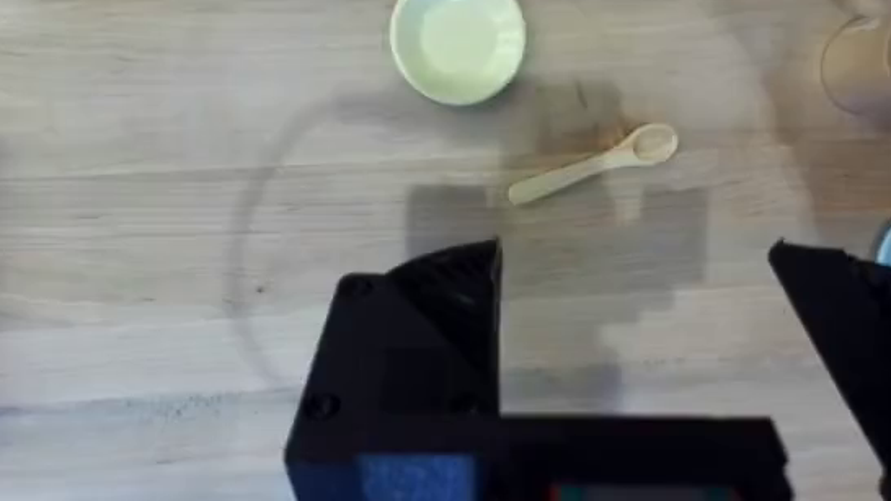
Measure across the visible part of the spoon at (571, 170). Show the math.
Physical span ≈ 11.3 cm
Edges: (508, 192), (678, 135)
Span in the image = √((678 − 508)² + (192 − 135)²) = 179 px
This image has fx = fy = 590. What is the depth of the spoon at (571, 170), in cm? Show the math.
Depth = focal length × physical span ÷ span in the image = 590 × 11.3 ÷ 179 = 37.2 cm
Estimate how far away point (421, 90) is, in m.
0.35
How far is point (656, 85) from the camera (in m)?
0.37
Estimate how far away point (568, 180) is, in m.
0.37
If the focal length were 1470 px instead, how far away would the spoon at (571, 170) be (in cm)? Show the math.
Depth = focal length × physical span ÷ span in the image = 1470 × 11.3 ÷ 179 = 92.8 cm
